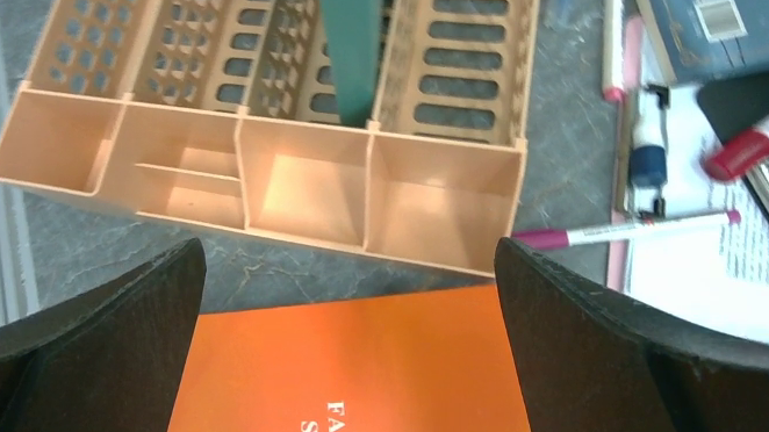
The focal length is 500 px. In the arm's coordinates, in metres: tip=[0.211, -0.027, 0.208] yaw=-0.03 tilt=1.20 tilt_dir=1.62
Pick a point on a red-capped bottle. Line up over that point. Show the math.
Red-capped bottle: pixel (766, 137)
Where the gripper would land: (402, 297)
Offset right in the picture ≈ 0.225 m
Offset up in the picture ≈ 0.094 m
Picture right, in the arm's axes = (cos(yaw), sin(yaw)) = (cos(-0.03), sin(-0.03)) = (1.000, -0.030)
Picture up, in the arm's axes = (-sin(yaw), cos(yaw)) = (0.030, 1.000)
Move = offset right × picture right + offset up × picture up = 0.225 × (1.000, -0.030) + 0.094 × (0.030, 1.000) = (0.228, 0.087) m
New position = tip + move = (0.211, -0.027) + (0.228, 0.087) = (0.439, 0.060) m
Distance to move = √(0.228² + 0.087²) = 0.244 m
Lined up to begin with (within 0.02 m)? 0.244 ≥ 0.02, so no
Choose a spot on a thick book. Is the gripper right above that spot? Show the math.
Thick book: pixel (366, 379)
Where the gripper would land: (402, 297)
Offset right in the picture ≈ -0.023 m
Offset up in the picture ≈ -0.046 m
Picture right, in the arm's axes = (cos(yaw), sin(yaw)) = (cos(-0.03), sin(-0.03)) = (1.000, -0.030)
Picture up, in the arm's axes = (-sin(yaw), cos(yaw)) = (0.030, 1.000)
Move = offset right × picture right + offset up × picture up = -0.023 × (1.000, -0.030) + (-0.046) × (0.030, 1.000) = (-0.024, -0.045) m
New position = tip + move = (0.211, -0.027) + (-0.024, -0.045) = (0.187, -0.072) m
Distance to move = √((-0.024)² + (-0.045)²) = 0.051 m
Lined up (within 0.02 m)? 0.051 ≥ 0.02, so no
